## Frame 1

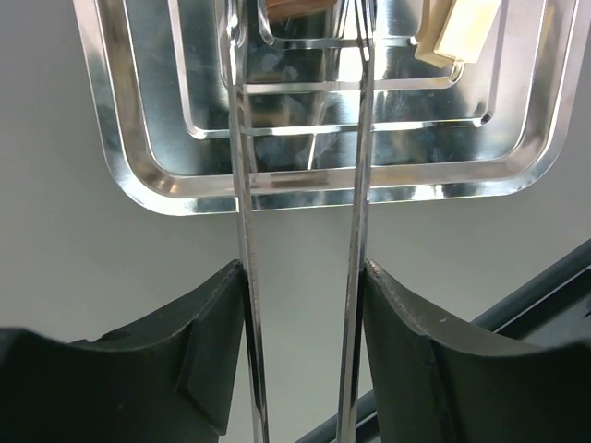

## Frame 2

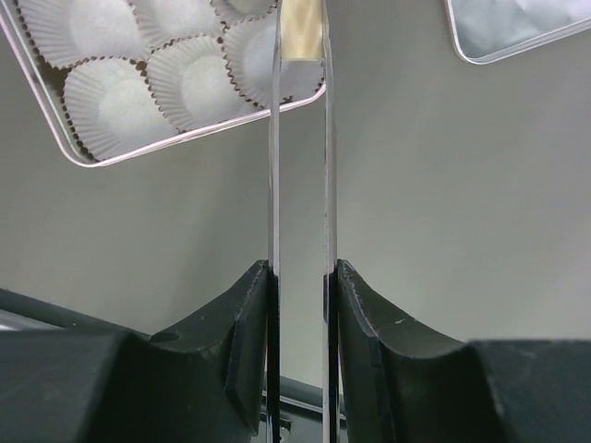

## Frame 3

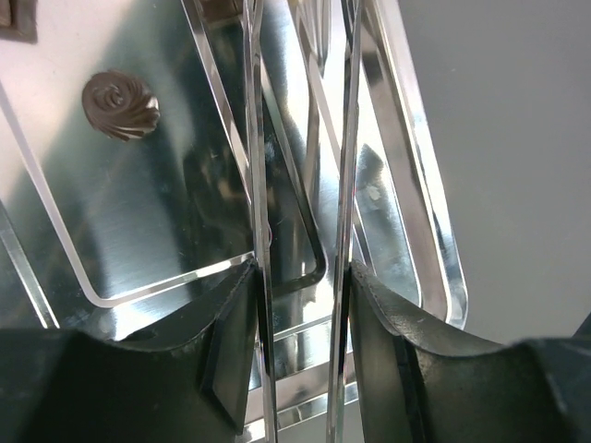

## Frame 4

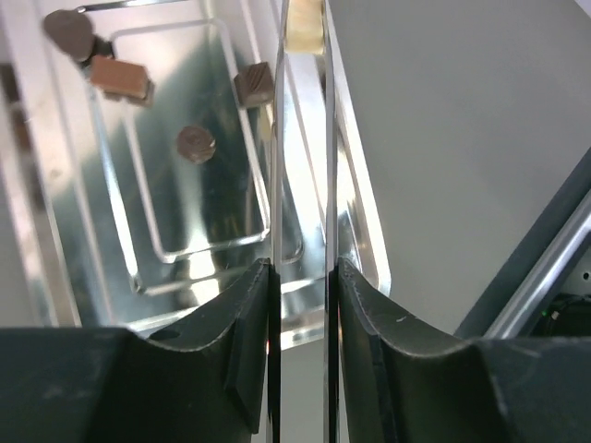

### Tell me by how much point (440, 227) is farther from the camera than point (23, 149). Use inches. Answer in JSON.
{"answer_in": 2.3}

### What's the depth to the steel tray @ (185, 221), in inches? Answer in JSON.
{"answer_in": 10.8}

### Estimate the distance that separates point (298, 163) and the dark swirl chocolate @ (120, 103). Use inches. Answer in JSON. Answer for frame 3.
{"answer_in": 3.1}

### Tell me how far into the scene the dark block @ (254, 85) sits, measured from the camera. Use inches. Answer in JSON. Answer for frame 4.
{"answer_in": 11.1}

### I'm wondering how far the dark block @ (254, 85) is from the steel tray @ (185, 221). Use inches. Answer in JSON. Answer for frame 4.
{"answer_in": 4.7}

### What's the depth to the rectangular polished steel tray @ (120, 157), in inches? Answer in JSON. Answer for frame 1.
{"answer_in": 7.5}

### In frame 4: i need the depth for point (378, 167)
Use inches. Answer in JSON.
{"answer_in": 12.0}

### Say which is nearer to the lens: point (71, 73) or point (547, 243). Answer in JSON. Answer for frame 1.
{"answer": "point (71, 73)"}

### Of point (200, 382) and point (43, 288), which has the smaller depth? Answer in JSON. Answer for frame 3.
{"answer": "point (200, 382)"}

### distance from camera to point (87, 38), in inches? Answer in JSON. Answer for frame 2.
{"answer_in": 9.5}

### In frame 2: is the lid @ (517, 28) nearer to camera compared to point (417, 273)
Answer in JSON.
{"answer": true}

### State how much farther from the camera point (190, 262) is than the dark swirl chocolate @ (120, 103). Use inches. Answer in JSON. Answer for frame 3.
{"answer_in": 1.1}

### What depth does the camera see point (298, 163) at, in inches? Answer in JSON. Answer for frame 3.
{"answer_in": 6.7}

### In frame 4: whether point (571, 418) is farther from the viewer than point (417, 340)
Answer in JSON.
{"answer": false}

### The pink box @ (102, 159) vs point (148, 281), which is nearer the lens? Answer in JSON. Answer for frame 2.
{"answer": "pink box @ (102, 159)"}

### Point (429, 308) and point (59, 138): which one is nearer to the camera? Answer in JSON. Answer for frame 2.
{"answer": "point (59, 138)"}

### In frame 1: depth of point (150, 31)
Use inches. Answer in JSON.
{"answer_in": 7.0}

